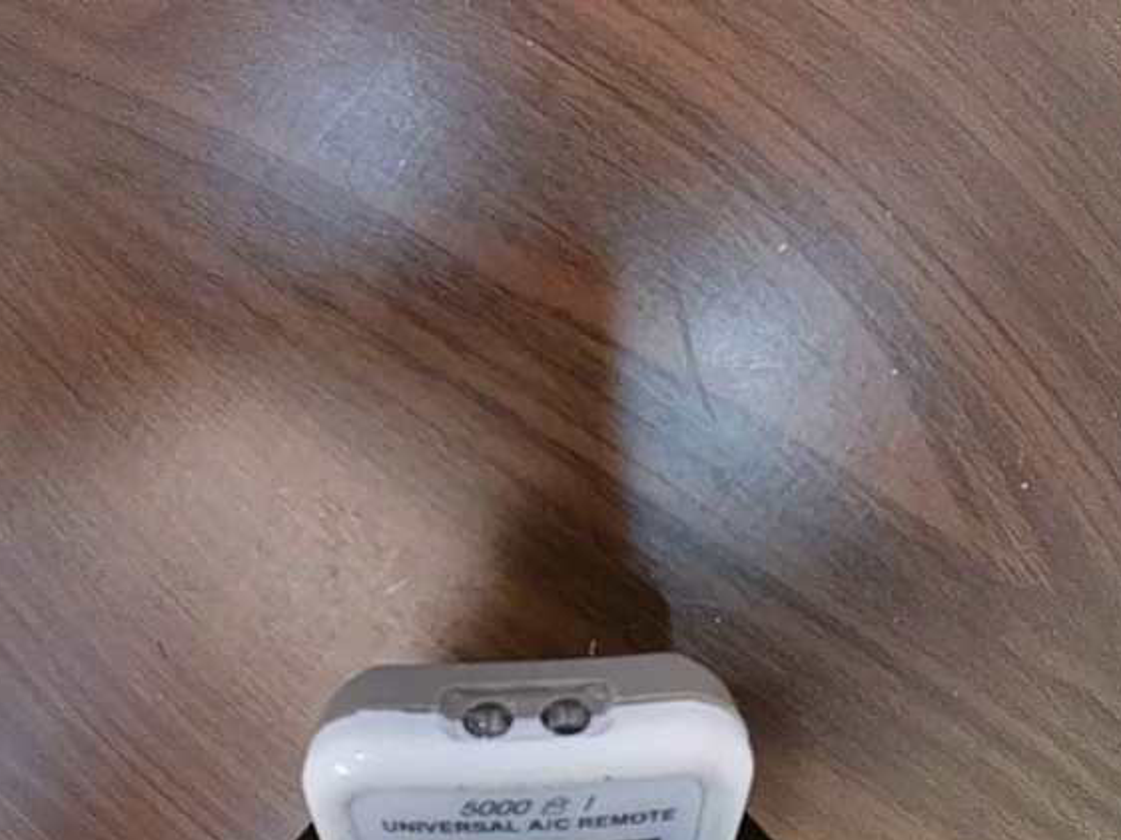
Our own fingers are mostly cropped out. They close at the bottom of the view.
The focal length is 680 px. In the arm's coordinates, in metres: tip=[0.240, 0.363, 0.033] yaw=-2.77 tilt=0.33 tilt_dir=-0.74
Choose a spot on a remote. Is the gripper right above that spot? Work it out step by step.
Remote: at (529, 817)
Spot straight below the gripper: (530, 837)
Error right in the image ~ 0.003 m
Error up in the image ~ 0.021 m
Image right, in the arm's axes = (cos(yaw), sin(yaw)) = (cos(-2.77), sin(-2.77)) = (-0.932, -0.363)
Image up, in the arm's axes = (-sin(yaw), cos(yaw)) = (0.363, -0.932)
Move = error right * image right + error up * image up = 0.003 * (-0.932, -0.363) + 0.021 * (0.363, -0.932) = (0.005, -0.021) m
Target = tip + move = (0.240, 0.363) + (0.005, -0.021) = (0.245, 0.342) m
Distance to move = sqrt(0.005**2 + (-0.021)**2) = 0.022 m
Lined up (within 0.02 m)? 0.022 >= 0.02, so no
